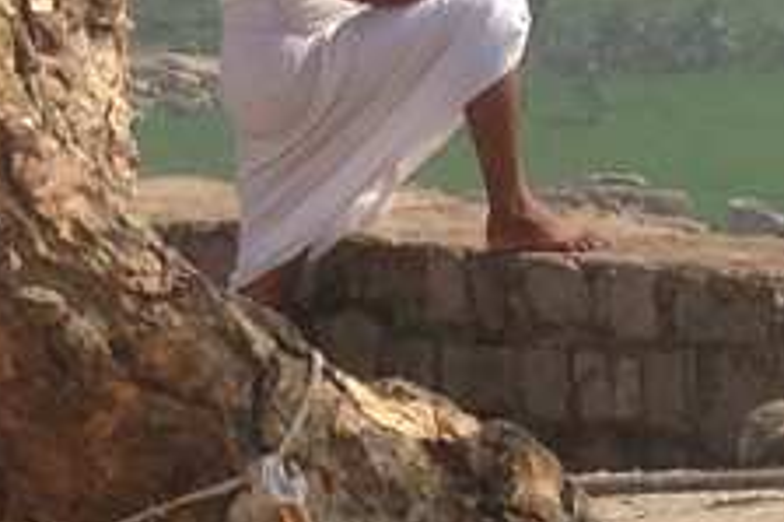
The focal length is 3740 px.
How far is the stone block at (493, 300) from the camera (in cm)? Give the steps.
Endpoints: (492, 253), (495, 338)
True size ≈ 20.6 cm
Apparent size = √((495 − 492)² + (338 − 253)²) = 85 px
Distance from the camera = focal length × true size ÷ apparent size = 3740 × 20.6 ÷ 85 = 906.4 cm
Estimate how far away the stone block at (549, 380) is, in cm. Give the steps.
Endpoints: (542, 344), (555, 425)
True size ≈ 20.0 cm
Apparent size = √((555 − 542)² + (425 − 344)²) = 82 px
Distance from the camera = focal length × true size ÷ apparent size = 3740 × 20.0 ÷ 82 = 912.2 cm
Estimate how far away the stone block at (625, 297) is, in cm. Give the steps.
Endpoints: (627, 264), (627, 340)
True size ≈ 18.5 cm
Apparent size = 340 − 264 = 76 px
Distance from the camera = focal length × true size ÷ apparent size = 3740 × 18.5 ÷ 76 = 910.4 cm
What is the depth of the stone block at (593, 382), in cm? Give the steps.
Endpoints: (591, 350), (595, 422)
True size ≈ 17.6 cm
Apparent size = √((595 − 591)² + (422 − 350)²) = 72 px
Distance from the camera = focal length × true size ÷ apparent size = 3740 × 17.6 ÷ 72 = 914.2 cm
